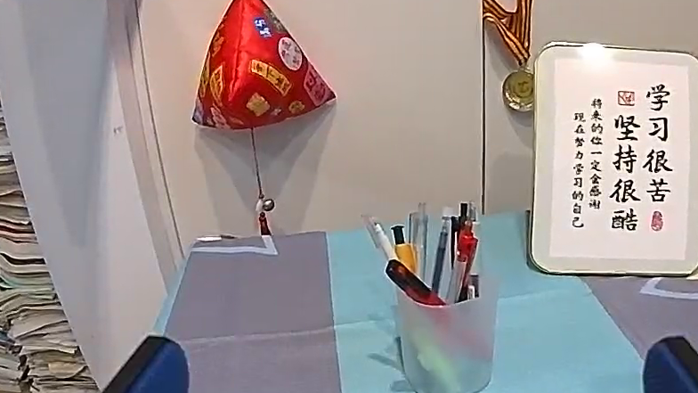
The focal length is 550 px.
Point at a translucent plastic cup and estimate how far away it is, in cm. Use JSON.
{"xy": [446, 345], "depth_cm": 37.6}
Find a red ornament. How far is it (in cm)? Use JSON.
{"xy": [258, 76], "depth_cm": 64.0}
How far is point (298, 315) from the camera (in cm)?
50.1
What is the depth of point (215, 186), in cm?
83.4
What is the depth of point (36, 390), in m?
0.96
